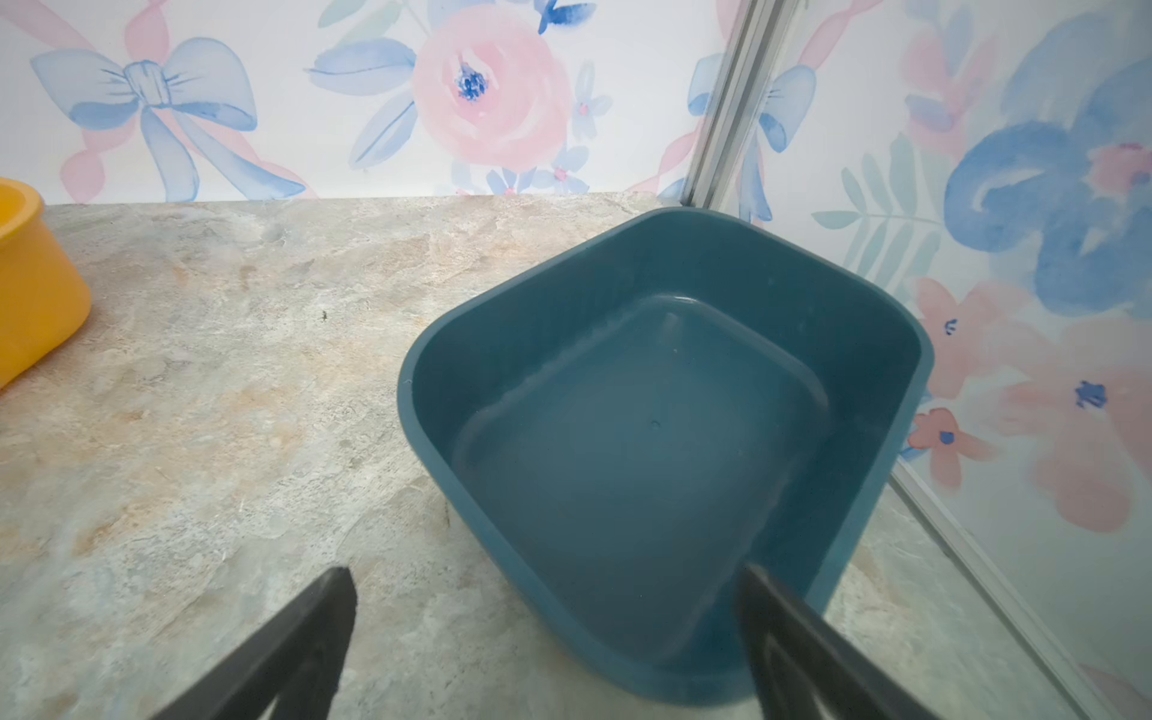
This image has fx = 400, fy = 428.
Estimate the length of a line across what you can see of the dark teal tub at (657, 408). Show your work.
Actual size ≈ 16.9 cm
Edges: (429, 326), (857, 540)
Size in pixels = √((857 - 429)² + (540 - 326)²) = 479 px
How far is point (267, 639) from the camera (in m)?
0.070
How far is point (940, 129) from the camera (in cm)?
25.2
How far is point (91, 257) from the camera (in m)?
0.290
